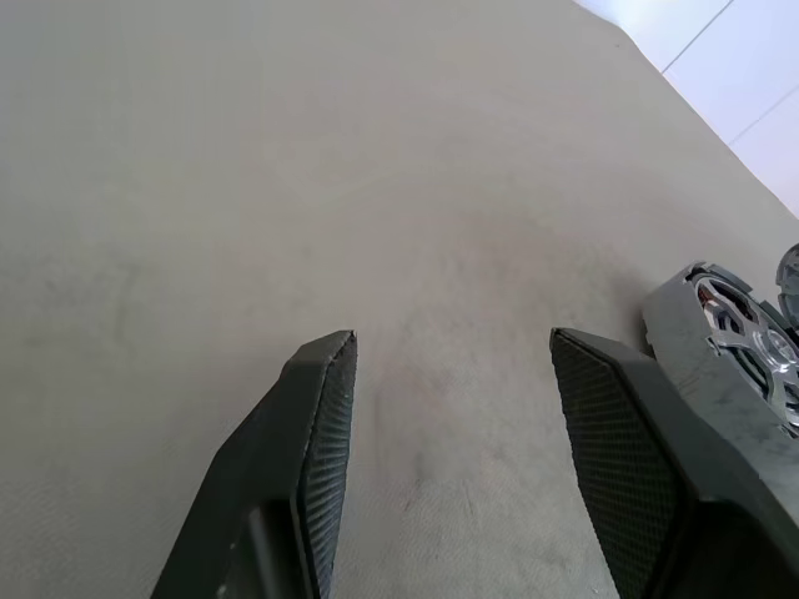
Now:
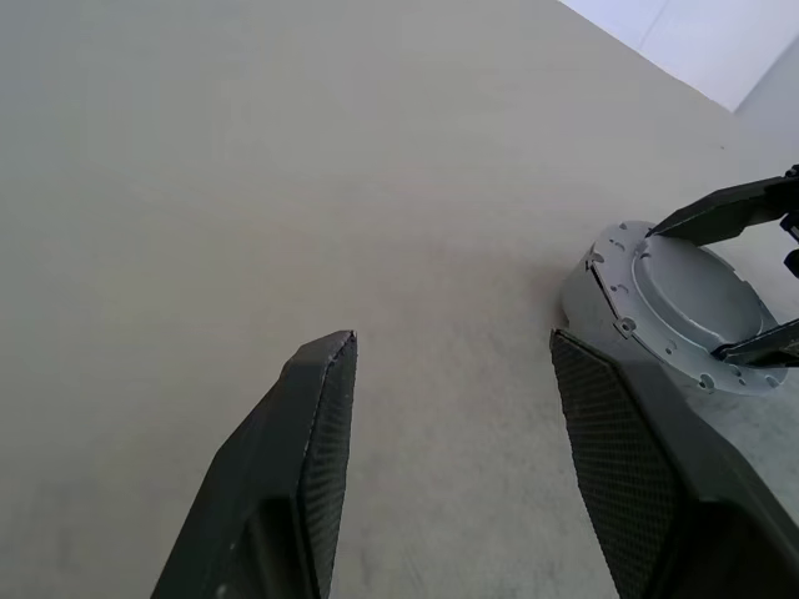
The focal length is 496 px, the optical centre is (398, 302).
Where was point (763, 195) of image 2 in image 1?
out of view
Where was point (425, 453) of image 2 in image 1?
hidden
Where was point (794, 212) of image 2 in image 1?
out of view
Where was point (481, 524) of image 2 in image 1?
hidden
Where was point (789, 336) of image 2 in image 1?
out of view
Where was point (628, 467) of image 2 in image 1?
on the gripper
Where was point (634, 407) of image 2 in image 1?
on the gripper
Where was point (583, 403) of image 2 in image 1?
on the gripper
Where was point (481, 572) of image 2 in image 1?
hidden
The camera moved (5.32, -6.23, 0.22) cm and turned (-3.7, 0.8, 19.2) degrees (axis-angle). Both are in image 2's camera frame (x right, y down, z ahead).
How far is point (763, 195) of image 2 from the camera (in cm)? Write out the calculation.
Match in image 1: out of view, so can't triangulate
Depth by eye ~ 22.5 cm
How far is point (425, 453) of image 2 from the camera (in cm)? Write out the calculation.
Match in image 1: hidden, so can't triangulate
Depth by eye ~ 17.2 cm
